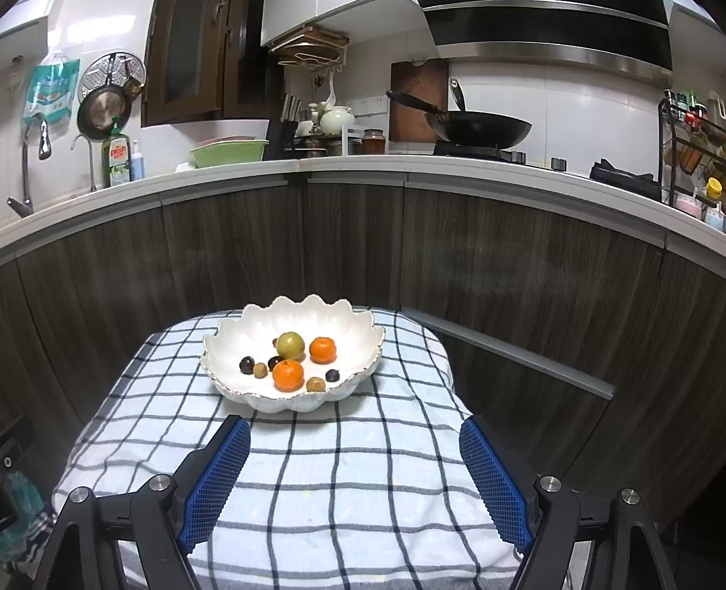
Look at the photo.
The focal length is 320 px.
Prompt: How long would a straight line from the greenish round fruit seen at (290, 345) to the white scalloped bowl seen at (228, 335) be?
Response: Roughly 11.8 cm

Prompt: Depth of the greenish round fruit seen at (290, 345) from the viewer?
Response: Roughly 48.1 cm

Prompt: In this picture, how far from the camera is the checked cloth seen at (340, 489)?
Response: Roughly 28.7 cm

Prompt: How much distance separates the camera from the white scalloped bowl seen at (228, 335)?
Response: Roughly 49.9 cm

